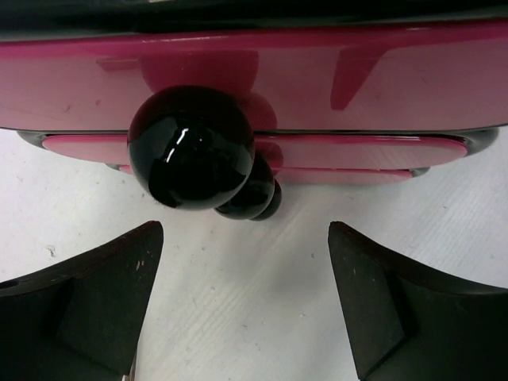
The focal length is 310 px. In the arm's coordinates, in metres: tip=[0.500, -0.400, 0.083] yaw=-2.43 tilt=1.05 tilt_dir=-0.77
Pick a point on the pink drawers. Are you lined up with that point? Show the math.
Pink drawers: at (357, 78)
Spot straight below the gripper: (243, 228)
Error right in the image ≈ 0.041 m
Error up in the image ≈ 0.027 m
Image right, in the arm's axes = (cos(yaw), sin(yaw)) = (cos(-2.43), sin(-2.43)) = (-0.757, -0.653)
Image up, in the arm's axes = (-sin(yaw), cos(yaw)) = (0.653, -0.757)
Move = error right × image right + error up × image up = 0.041 × (-0.757, -0.653) + 0.027 × (0.653, -0.757) = (-0.013, -0.047) m
Goal = tip + move = (0.500, -0.400) + (-0.013, -0.047) = (0.487, -0.447) m
Distance to move = √((-0.013)² + (-0.047)²) = 0.049 m
Lined up (within 0.02 m)? 0.049 ≥ 0.02, so no
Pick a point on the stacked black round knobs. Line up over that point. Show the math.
Stacked black round knobs: at (190, 147)
Spot straight below the gripper: (243, 228)
Error right in the image ≈ 0.004 m
Error up in the image ≈ 0.014 m
Image right, in the arm's axes = (cos(yaw), sin(yaw)) = (cos(-2.43), sin(-2.43)) = (-0.757, -0.653)
Image up, in the arm's axes = (-sin(yaw), cos(yaw)) = (0.653, -0.757)
Move = error right × image right + error up × image up = 0.004 × (-0.757, -0.653) + 0.014 × (0.653, -0.757) = (0.006, -0.013) m
Goal = tip + move = (0.500, -0.400) + (0.006, -0.013) = (0.506, -0.413) m
Distance to move = √(0.006² + (-0.013)²) = 0.014 m
Lined up before the move (within 0.02 m)? 0.014 < 0.02, so yes
